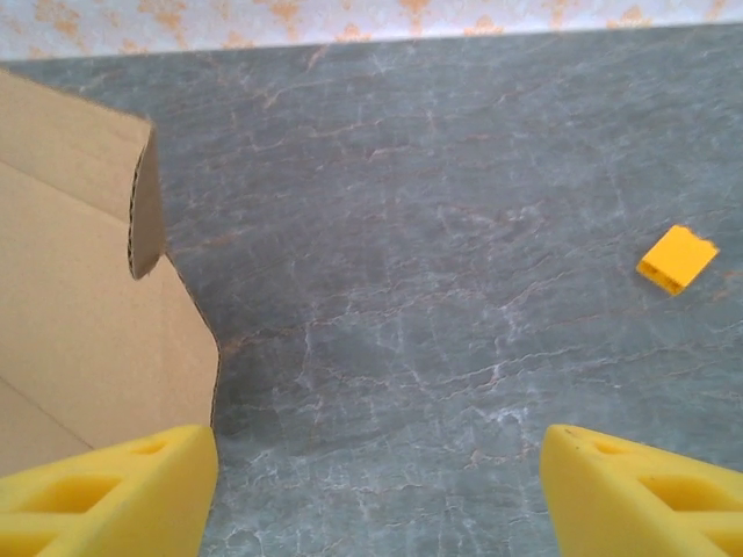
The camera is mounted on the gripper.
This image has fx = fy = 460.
Prompt: If the small yellow block located at x=679, y=255 and the wallpaper got mixed up and traded places, where would the wallpaper sit relative to the small yellow block located at x=679, y=255 afterward, right or left?
Response: Right

Prompt: If the two objects were slid sideways until they lined up along the camera's line of sight, which would be blocked from view, the wallpaper or the small yellow block located at x=679, y=255?
Response: The wallpaper

Prompt: Wiping the photo from its left edge toward its right edge, which gets reached sooner, the wallpaper or the small yellow block located at x=679, y=255?
Response: The wallpaper

Prompt: Which way should the camera pan to push the cardboard located at x=109, y=356 further from the centre of the view, right or left?
Response: Right

